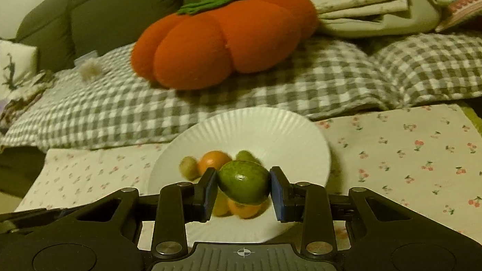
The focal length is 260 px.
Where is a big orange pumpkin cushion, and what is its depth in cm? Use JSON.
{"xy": [251, 34], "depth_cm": 35.4}
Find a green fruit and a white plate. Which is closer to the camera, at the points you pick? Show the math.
Green fruit: at (243, 180), depth ~ 12.4 cm
White plate: at (281, 138), depth ~ 31.6 cm
Compare the depths: 12.4 < 31.6
Answer: green fruit
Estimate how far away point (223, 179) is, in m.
0.129
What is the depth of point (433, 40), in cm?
37.1
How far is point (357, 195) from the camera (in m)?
0.085
